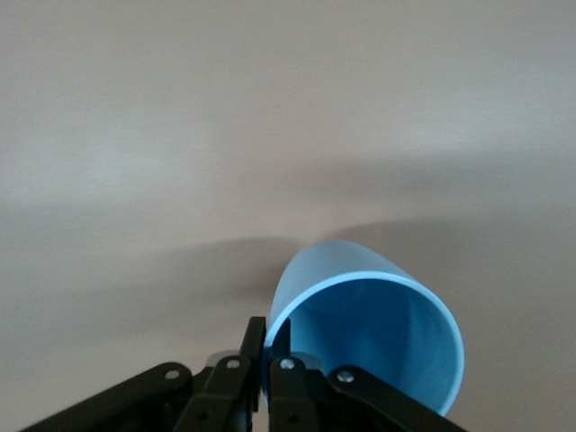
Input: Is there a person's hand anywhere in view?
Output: No, there is no hand in view.
Input: Which one's further back, pixel 165,265 or the small light-blue tumbler at 373,328?
Output: pixel 165,265
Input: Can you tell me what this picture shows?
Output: A black gripper is at the rim of a light blue cup in front of a plain, pale surface with soft shadows.
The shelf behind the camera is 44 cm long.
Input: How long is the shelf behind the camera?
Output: 44 cm
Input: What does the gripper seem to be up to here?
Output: Gripping a cup
Input: From where this photo was taken, how far away is pixel 56,245 in m? Just the number.
Output: 0.263
Input: Is pixel 145,85 nearer to the camera than pixel 548,378, or the other way round?
Output: pixel 145,85
